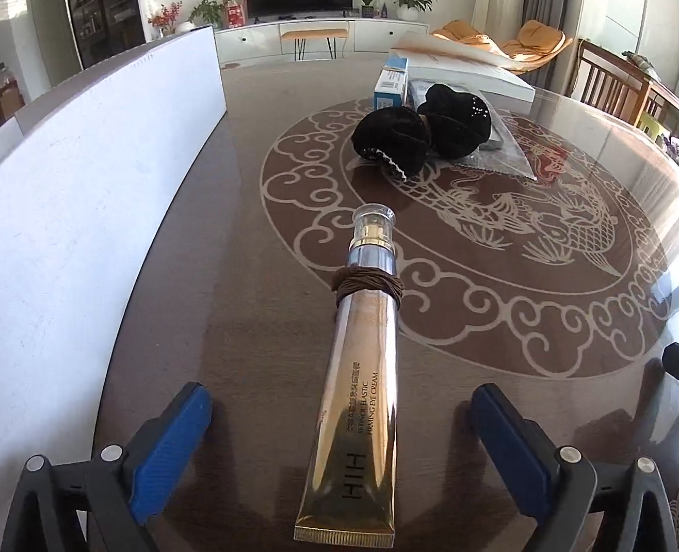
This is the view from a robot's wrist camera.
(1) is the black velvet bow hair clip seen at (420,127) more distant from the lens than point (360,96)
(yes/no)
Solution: no
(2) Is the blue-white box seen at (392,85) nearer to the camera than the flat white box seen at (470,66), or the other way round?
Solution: the blue-white box
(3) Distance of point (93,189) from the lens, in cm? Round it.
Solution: 11 cm
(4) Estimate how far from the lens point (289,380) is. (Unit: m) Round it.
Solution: 0.12 m
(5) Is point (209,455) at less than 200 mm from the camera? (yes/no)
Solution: yes
